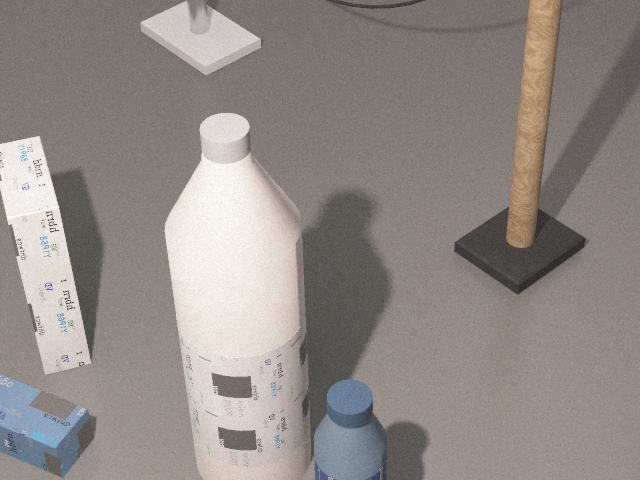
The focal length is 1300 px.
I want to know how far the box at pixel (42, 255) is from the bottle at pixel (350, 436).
Approximately 11.2 in.
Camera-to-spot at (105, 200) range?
It's 48.0 in away.
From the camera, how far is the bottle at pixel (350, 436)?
Approximately 33.5 in.
